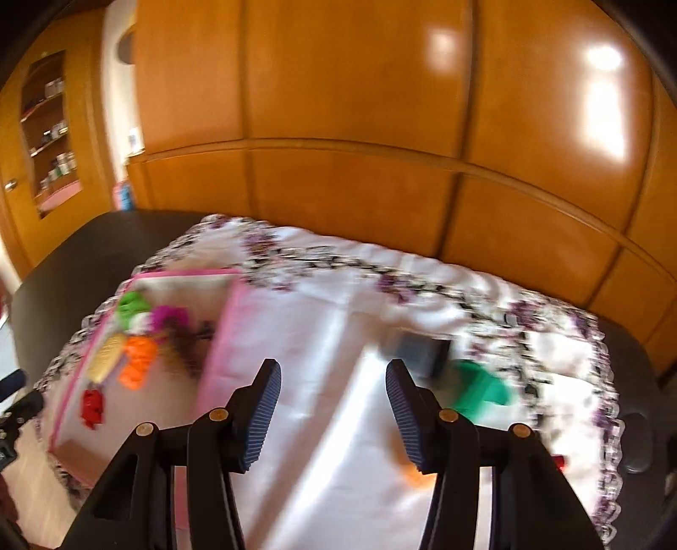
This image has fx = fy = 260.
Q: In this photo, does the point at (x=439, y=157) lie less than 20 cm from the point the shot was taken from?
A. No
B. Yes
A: A.
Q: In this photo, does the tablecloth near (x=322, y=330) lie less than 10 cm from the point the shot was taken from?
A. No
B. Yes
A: A.
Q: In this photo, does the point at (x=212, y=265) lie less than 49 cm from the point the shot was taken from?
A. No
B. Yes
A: B.
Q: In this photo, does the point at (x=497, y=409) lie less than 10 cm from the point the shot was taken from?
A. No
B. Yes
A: A.
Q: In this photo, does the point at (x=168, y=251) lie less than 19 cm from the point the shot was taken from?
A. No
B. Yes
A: A.
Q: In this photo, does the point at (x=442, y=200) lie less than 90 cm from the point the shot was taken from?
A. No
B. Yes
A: B.
